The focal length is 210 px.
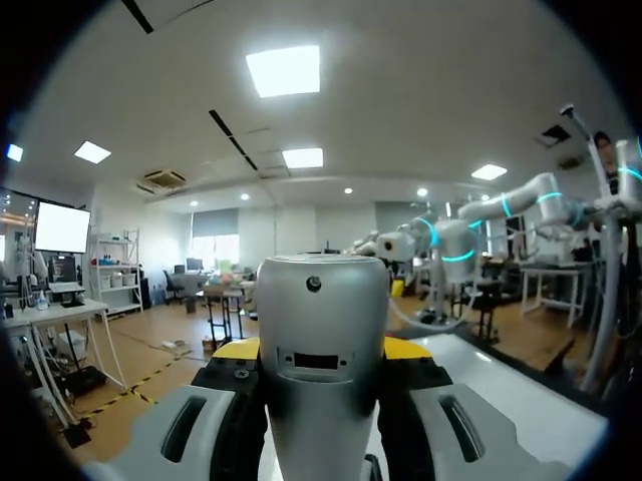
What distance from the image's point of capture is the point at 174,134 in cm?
188.6

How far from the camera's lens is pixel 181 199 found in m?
3.937

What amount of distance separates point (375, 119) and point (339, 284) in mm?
2707

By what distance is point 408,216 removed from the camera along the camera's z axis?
5.166 m

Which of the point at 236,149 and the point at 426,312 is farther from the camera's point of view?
the point at 236,149

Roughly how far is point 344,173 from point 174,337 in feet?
13.279

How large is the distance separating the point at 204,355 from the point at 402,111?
11.907ft

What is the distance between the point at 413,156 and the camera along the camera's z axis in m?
3.108

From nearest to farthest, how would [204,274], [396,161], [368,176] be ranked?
[396,161] → [368,176] → [204,274]

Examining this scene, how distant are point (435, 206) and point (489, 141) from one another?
2.946m

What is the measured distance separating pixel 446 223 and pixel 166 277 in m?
5.621

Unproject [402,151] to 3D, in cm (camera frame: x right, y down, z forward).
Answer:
(122.0, -152.9, 298.2)

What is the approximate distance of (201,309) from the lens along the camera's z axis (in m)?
3.941

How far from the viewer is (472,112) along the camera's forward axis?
1698 mm

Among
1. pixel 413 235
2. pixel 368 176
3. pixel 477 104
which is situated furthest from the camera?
pixel 368 176

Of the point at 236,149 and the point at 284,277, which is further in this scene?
the point at 236,149

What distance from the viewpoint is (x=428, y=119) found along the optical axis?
205.6 cm

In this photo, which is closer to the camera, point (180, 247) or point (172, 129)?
point (172, 129)

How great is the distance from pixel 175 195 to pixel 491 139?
236.47 inches

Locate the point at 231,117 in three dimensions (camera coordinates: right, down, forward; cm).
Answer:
(-107.3, -147.7, 190.5)

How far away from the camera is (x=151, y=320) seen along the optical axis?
8.885ft

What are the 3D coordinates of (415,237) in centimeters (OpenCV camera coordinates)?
(23.7, -2.6, 52.8)

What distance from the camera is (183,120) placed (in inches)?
66.65
